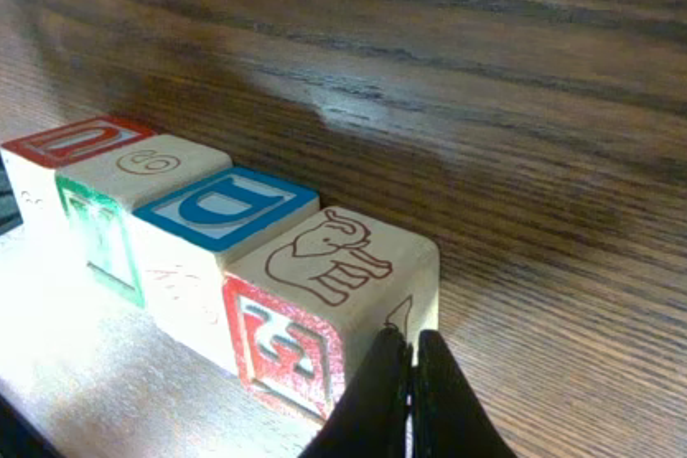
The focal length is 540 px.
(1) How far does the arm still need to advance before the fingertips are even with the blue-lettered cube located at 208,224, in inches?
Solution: Still 0.7 in.
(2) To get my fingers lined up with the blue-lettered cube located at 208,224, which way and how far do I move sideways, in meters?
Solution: Approximately 0.039 m left.
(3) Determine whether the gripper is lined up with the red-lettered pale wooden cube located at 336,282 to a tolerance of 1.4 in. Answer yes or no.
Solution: yes
